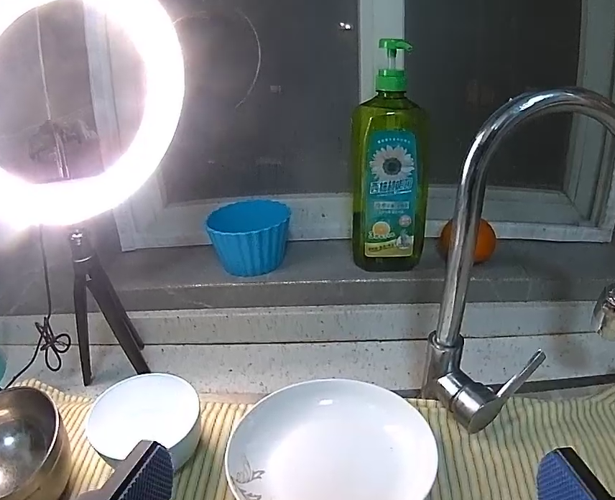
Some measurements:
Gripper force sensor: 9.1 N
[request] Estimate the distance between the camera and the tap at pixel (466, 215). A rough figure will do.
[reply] Maybe 34 centimetres.
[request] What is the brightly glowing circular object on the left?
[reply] It is a ring light.
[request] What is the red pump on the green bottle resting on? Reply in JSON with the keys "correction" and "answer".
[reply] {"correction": "The pump is green, not red.", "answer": "It is on top of the bottle, which stands on the window ledge."}
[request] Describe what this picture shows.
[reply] A kitchen counter by a window has dishes on a striped cloth, a metal tap, a lit ring light, and a ledge holding a blue fluted cup, a pump bottle and a round orange object.
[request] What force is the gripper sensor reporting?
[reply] The gripper force sensor reports 9.1 N.
